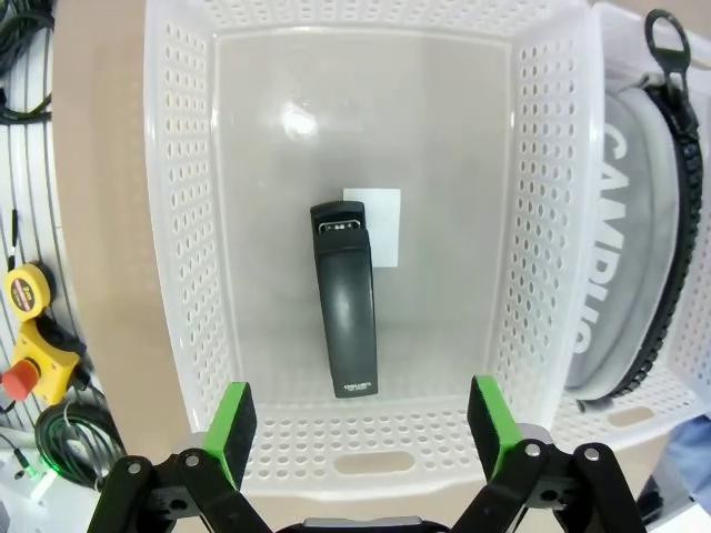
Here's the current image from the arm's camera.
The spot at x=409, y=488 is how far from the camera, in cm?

23.1

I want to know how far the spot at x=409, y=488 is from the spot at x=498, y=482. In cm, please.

17.1

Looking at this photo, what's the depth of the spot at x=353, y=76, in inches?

8.6

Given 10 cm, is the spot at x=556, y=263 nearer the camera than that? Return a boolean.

False

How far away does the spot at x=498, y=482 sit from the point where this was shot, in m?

0.083

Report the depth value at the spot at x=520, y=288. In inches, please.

9.8

